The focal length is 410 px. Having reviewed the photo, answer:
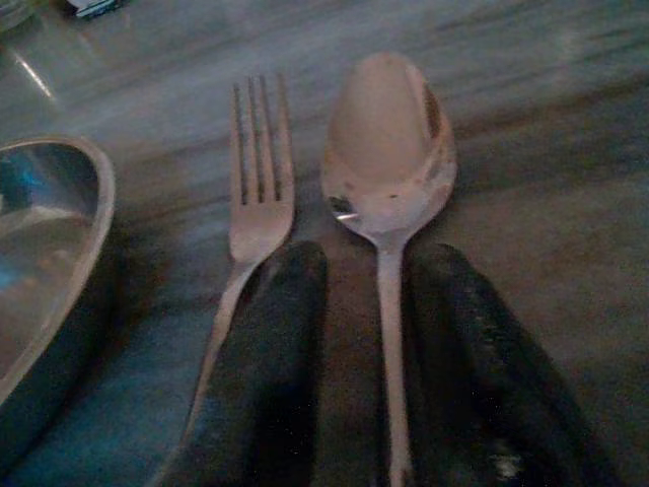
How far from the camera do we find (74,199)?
15.2 cm

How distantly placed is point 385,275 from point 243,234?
0.05 meters

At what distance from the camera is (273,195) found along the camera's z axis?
0.448 ft

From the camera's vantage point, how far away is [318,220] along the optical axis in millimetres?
125

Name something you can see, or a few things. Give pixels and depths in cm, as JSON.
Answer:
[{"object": "spoon", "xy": [389, 172], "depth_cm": 12.2}]

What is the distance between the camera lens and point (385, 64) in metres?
0.12

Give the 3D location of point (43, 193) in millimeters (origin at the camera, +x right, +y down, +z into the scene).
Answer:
(-107, -17, 156)

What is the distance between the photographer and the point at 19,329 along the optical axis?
12.9 cm

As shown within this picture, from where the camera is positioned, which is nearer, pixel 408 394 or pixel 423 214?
pixel 408 394

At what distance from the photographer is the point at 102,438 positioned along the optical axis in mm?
100

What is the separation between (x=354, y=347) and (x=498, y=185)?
0.06 metres

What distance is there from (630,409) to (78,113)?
0.28 metres

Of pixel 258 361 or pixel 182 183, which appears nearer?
pixel 258 361

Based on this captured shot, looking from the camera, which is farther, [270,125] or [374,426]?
[270,125]

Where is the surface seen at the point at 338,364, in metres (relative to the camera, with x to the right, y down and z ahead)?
(0.003, 0.028, 0.092)

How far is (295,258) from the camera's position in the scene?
0.10 metres

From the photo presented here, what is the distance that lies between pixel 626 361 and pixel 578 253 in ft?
0.09

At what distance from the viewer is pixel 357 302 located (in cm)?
10.2
